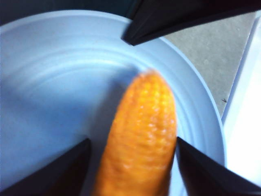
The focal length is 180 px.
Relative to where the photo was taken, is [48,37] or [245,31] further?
[245,31]

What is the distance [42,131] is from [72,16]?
0.076 m

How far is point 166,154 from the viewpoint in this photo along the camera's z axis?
0.107m

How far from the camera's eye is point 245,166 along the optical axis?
11.71 inches

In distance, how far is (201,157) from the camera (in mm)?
93

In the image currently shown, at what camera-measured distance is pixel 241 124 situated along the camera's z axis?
0.303m

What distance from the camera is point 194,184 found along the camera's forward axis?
92 millimetres

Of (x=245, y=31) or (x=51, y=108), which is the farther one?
(x=245, y=31)

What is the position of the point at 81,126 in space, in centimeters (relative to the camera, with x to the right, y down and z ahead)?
(-3.7, 2.0, 13.3)

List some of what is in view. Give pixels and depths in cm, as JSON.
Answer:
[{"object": "plate", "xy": [49, 81], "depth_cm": 12.6}, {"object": "blurred corn", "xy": [141, 135], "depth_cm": 10.7}]

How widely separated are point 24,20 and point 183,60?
127mm

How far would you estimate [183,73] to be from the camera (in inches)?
6.74

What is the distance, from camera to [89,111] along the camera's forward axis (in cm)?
13.7

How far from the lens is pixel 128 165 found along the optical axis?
10.3 cm

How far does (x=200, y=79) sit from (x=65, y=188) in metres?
0.146

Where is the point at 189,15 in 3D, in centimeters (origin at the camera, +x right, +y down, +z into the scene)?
(2.5, -3.7, 8.5)

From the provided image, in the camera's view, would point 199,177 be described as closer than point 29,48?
Yes
